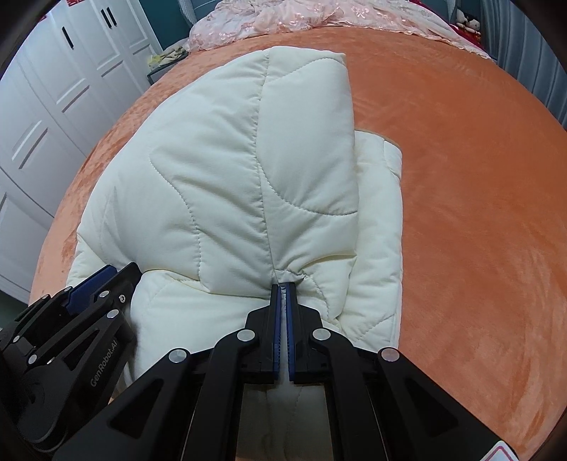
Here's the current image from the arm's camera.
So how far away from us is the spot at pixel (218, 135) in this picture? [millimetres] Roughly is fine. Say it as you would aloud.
One hundred four millimetres.
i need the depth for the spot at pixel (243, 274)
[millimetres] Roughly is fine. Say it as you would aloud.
One hundred nine millimetres.
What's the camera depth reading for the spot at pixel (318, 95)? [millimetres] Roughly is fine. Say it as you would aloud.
One hundred one millimetres.
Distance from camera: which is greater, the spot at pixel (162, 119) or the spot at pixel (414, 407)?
The spot at pixel (162, 119).
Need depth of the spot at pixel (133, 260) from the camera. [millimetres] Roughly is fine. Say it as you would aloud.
One hundred twenty-four millimetres.
